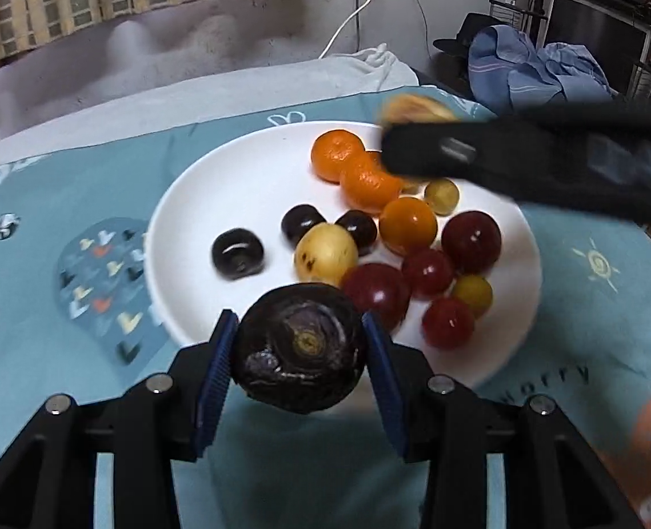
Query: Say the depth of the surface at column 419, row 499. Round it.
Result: 0.14 m
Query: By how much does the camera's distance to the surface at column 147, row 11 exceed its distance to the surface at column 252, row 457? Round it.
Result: 0.43 m
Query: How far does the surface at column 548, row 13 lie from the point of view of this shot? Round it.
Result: 0.88 m
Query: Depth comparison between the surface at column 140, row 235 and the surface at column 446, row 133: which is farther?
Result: the surface at column 140, row 235
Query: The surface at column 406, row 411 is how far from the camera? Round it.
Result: 0.08 m
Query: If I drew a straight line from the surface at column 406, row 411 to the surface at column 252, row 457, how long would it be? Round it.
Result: 0.11 m
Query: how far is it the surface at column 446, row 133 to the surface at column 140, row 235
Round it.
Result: 0.23 m
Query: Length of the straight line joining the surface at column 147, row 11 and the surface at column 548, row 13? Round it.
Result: 1.37 m
